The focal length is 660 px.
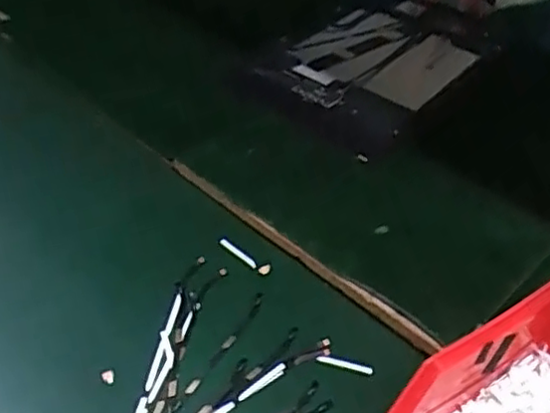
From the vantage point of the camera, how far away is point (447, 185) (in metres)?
0.439

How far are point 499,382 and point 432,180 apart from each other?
0.470 ft

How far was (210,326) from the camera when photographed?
0.392 m

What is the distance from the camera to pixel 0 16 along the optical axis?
599 millimetres

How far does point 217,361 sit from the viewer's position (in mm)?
375

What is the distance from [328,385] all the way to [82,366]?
535 millimetres

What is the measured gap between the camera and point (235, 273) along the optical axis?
0.418 m

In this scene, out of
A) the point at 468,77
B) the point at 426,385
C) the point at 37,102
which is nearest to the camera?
the point at 426,385

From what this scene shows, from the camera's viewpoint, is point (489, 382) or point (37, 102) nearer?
point (489, 382)

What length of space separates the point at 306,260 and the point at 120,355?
0.455 meters

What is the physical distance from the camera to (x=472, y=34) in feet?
1.841

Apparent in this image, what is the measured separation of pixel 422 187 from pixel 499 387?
0.142 m

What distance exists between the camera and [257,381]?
0.365 metres

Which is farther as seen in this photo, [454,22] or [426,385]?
[454,22]

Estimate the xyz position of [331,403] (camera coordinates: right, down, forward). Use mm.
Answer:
(31, 106, 360)

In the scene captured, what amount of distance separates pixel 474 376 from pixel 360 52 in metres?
0.313

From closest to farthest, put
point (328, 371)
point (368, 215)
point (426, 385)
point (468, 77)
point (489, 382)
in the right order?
point (426, 385) → point (489, 382) → point (328, 371) → point (368, 215) → point (468, 77)

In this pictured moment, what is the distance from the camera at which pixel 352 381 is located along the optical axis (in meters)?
0.369

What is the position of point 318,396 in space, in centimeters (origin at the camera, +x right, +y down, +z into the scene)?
(2.4, 10.3, 36.2)

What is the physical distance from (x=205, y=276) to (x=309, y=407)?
0.109m

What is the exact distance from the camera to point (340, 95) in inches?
19.83

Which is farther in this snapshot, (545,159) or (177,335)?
(545,159)

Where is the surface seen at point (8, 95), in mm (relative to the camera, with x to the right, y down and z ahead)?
(-236, -99, 597)
